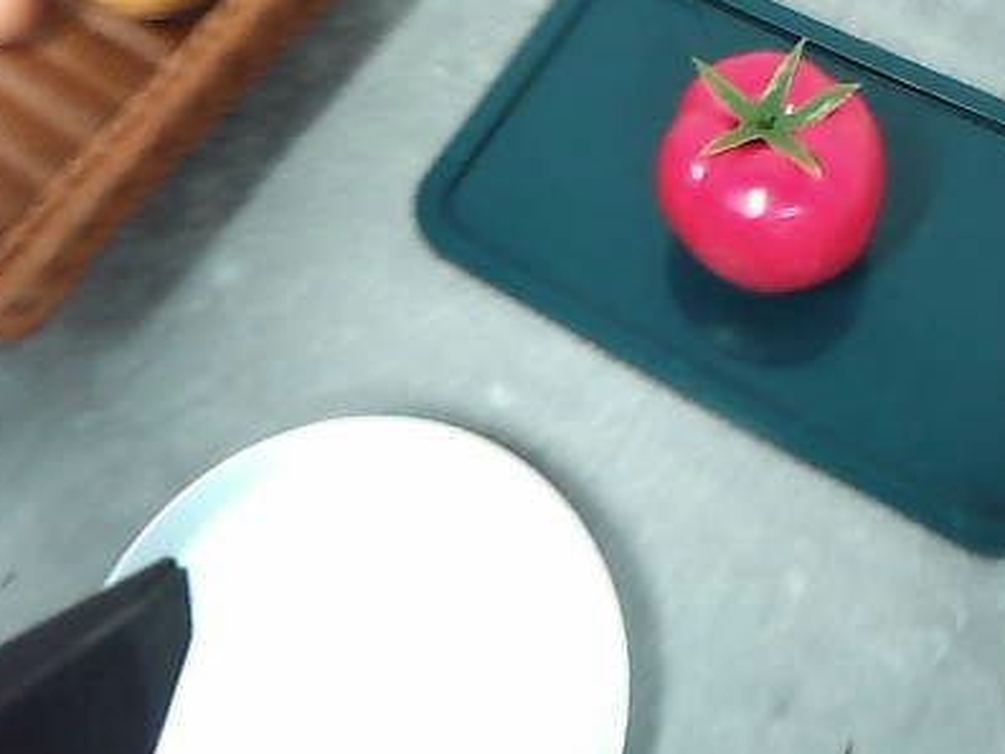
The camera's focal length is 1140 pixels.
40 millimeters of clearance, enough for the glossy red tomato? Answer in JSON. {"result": false}
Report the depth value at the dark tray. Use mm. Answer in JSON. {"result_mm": 406}
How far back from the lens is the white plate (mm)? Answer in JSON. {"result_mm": 382}
